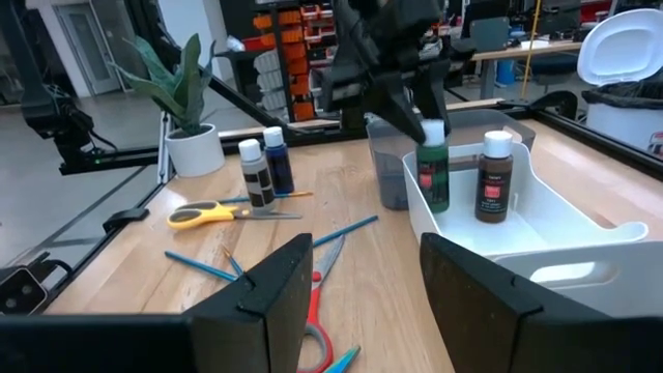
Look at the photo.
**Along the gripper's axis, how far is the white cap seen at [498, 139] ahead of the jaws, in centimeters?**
About 24.2 cm.

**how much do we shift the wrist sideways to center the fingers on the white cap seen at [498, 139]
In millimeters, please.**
163 mm to the right.

